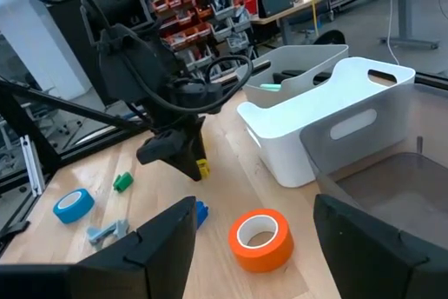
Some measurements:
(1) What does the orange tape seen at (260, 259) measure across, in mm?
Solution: 58 mm
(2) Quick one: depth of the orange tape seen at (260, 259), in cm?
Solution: 25.8 cm
